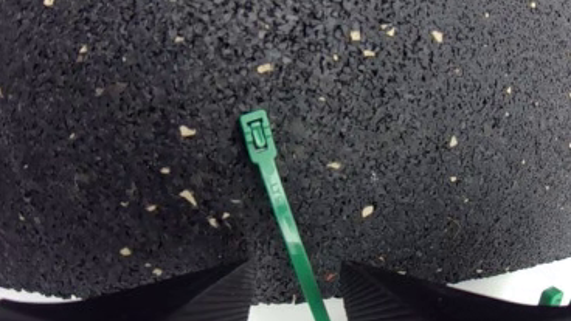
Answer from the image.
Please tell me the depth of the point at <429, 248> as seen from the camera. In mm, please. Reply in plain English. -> In camera coordinates, the point at <429, 248> has a depth of 143 millimeters.
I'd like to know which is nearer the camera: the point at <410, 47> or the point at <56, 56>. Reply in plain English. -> Between the point at <410, 47> and the point at <56, 56>, the one more in the foreground is the point at <56, 56>.
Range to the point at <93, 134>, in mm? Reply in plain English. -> The range from the camera to the point at <93, 134> is 94 millimeters.
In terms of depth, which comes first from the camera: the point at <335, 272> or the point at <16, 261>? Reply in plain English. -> Comparing the point at <335, 272> with the point at <16, 261>, the nearer to the camera is the point at <16, 261>.
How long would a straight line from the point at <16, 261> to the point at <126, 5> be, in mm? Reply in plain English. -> The distance from the point at <16, 261> to the point at <126, 5> is 93 millimeters.
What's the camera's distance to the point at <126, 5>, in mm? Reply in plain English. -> In this image, the depth of the point at <126, 5> is roughly 88 millimeters.
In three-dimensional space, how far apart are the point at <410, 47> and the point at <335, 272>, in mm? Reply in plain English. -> The actual distance between the point at <410, 47> and the point at <335, 272> is close to 89 millimeters.
